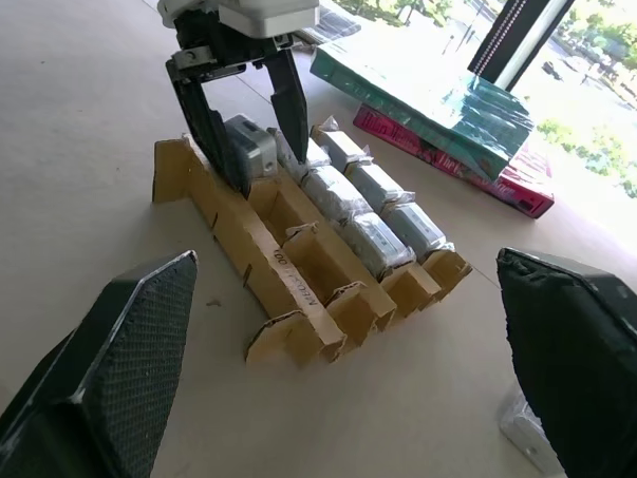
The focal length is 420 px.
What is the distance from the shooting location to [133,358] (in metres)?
0.07

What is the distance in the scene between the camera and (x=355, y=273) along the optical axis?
26.7 cm

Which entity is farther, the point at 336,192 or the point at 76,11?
the point at 76,11

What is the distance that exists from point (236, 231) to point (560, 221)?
15.80 inches

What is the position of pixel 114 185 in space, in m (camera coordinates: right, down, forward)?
(-0.143, -0.038, 0.288)

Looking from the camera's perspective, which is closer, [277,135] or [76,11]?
[277,135]

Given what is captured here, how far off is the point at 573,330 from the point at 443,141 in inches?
15.21

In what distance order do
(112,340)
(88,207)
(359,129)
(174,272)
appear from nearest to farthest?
(112,340) < (174,272) < (88,207) < (359,129)

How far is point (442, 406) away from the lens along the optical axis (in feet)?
0.87

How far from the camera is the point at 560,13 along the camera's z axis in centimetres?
74.8

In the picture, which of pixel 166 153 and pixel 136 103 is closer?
pixel 166 153

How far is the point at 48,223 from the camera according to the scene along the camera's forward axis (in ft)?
0.81

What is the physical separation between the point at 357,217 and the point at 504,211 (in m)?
0.24

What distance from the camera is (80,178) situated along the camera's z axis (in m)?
0.28

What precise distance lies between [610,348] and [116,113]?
365 mm

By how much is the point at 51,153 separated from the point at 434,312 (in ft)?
0.99

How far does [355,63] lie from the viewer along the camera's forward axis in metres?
0.45

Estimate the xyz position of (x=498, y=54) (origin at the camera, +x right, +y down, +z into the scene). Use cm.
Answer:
(33.2, -34.3, 77.5)

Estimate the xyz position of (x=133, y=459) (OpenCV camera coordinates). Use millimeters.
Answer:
(-29, 35, 65)

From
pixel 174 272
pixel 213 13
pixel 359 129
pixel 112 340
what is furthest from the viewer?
pixel 359 129

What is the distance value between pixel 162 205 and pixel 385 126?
0.26 meters

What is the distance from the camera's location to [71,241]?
9.67 inches

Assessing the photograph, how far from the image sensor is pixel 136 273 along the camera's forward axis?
0.259ft
